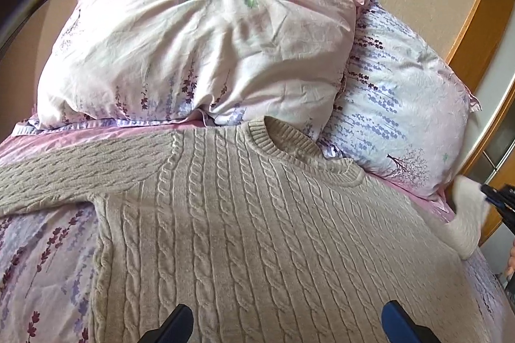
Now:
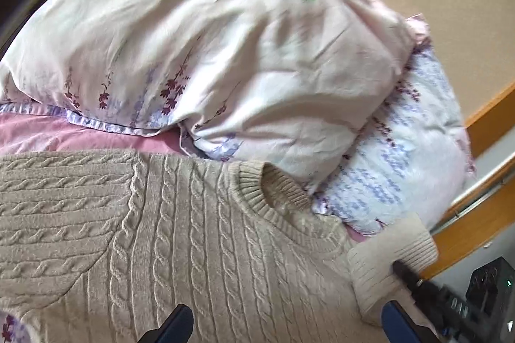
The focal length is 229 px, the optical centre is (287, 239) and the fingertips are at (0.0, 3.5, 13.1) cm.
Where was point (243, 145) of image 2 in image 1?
[246, 110]
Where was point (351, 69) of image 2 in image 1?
[303, 38]
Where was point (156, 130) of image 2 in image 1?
[185, 117]
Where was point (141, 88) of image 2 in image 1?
[168, 89]
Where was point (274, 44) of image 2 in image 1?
[241, 40]
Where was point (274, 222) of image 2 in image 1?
[287, 159]
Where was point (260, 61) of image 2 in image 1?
[237, 53]
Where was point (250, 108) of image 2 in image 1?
[242, 83]
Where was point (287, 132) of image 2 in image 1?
[274, 92]
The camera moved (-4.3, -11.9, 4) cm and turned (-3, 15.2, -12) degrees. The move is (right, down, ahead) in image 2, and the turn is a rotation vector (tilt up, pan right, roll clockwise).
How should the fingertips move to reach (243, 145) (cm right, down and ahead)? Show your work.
Same point in image 1: (246, 110)
Lens distortion: too large to triangulate
Depth ≈ 21.3 cm
Right of the camera ≈ -4.5 cm
Down from the camera ≈ -9.5 cm
From the fingertips = (right, down, depth) - fingertips = (-4.5, -9.5, 21.3) - (0.0, 3.5, 13.1) = (-4.5, -13.0, 8.2) cm
Would the fingertips close on that exact spot? no
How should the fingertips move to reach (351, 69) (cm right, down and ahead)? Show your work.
Same point in image 1: (303, 38)
Lens distortion: too large to triangulate
Depth ≈ 18.3 cm
Right of the camera ≈ 6.6 cm
Down from the camera ≈ -17.9 cm
From the fingertips = (right, down, depth) - fingertips = (6.6, -17.9, 18.3) - (0.0, 3.5, 13.1) = (6.6, -21.4, 5.2) cm
Would the fingertips close on that exact spot? no
